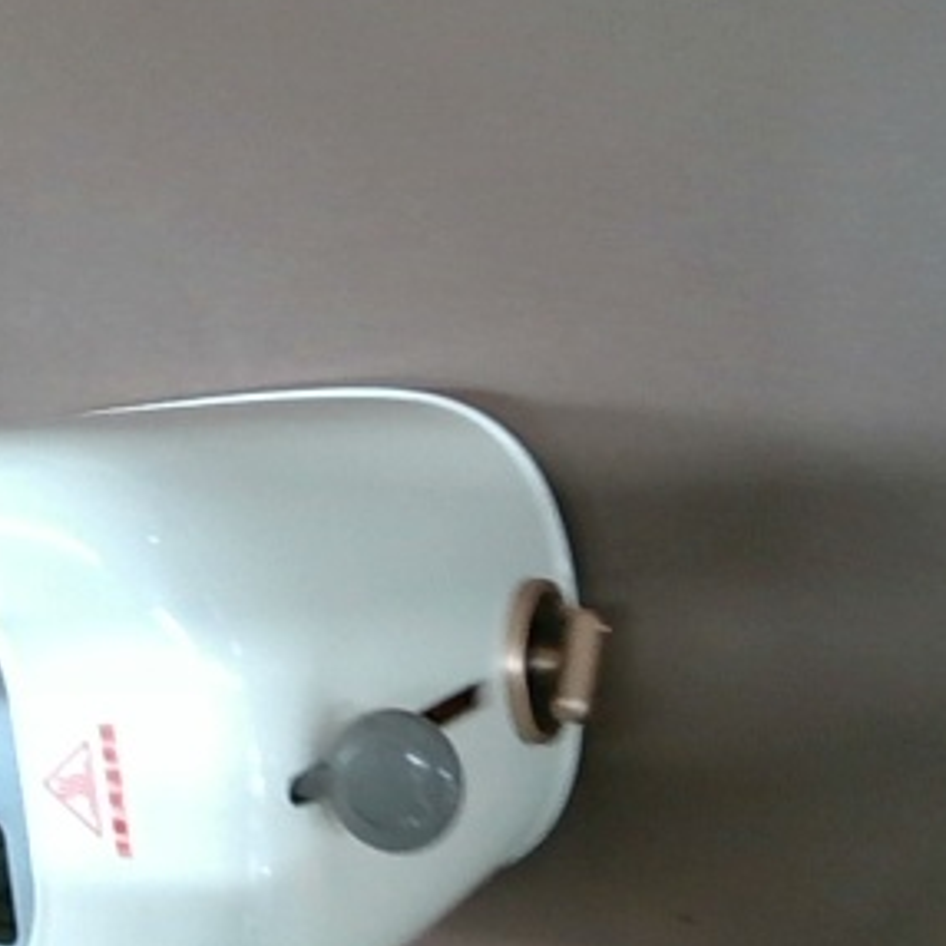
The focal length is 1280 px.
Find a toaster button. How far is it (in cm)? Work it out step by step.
Location: (395, 782)
Opposite edges: (333, 741), (454, 816)
Span in pixels = √((454 - 333)² + (816 - 741)²) = 142 px
True span ≈ 2.3 cm
Distance from the camera = focal length × true span / span in pixels = 1280 × 2.3 / 142 = 20.7 cm
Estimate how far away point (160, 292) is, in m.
0.39
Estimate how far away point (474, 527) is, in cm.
28.9
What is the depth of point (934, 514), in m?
0.29
